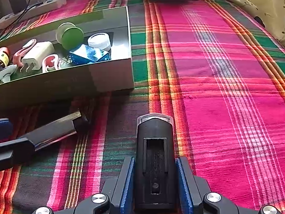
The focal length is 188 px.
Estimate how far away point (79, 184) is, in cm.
12.1
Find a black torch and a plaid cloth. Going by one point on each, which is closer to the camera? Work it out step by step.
Black torch: at (155, 164), depth ~ 10.9 cm
Plaid cloth: at (231, 93), depth ~ 17.1 cm
Comparison: 10.9 < 17.1
Closer to the camera: black torch
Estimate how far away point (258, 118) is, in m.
0.151
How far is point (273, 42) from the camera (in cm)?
24.7
